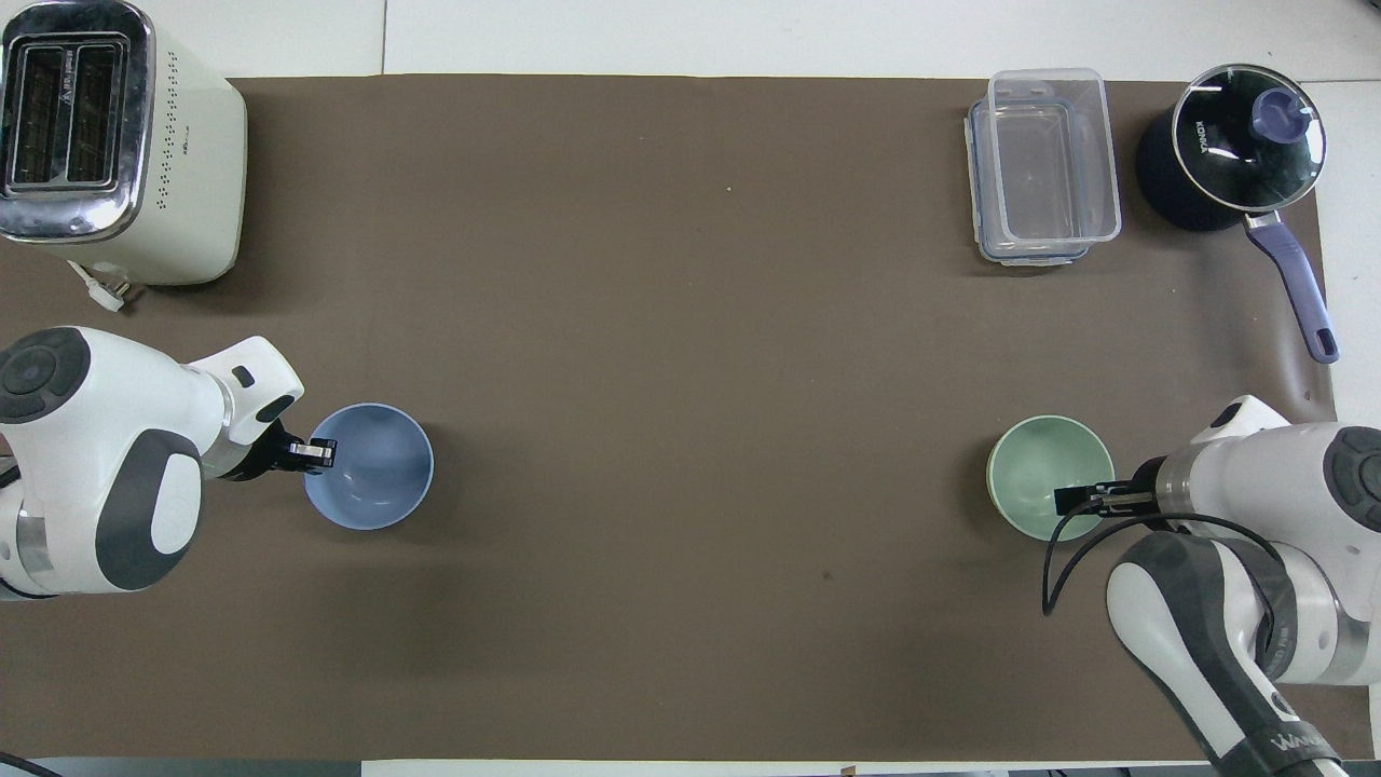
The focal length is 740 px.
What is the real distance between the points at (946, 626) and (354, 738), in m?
0.664
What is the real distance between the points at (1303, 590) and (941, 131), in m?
0.612
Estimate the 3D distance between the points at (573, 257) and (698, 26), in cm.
33.0
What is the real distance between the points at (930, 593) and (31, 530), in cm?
79.3
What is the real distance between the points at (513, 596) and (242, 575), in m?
0.309
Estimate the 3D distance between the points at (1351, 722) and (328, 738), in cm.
112.2
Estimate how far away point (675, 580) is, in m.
0.837
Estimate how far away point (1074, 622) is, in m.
0.825
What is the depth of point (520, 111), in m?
0.893
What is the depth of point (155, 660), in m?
0.816
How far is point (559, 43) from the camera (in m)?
0.909
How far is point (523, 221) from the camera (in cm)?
88.3
